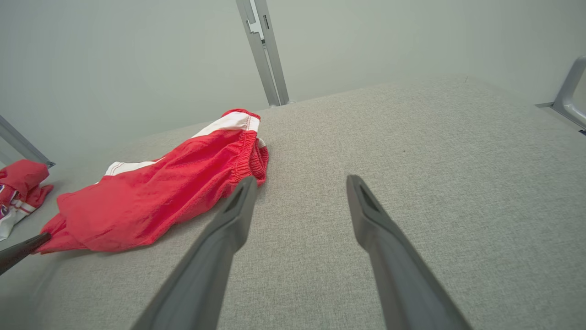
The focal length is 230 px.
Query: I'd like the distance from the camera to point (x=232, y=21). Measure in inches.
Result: It's roughly 25.2 inches from the lens.
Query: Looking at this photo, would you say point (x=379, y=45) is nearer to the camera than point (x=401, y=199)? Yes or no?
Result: no
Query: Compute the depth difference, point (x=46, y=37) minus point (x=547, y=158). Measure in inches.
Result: Approximately 14.7 inches.
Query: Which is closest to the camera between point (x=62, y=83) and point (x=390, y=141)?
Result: Point (x=390, y=141) is nearer the lens.
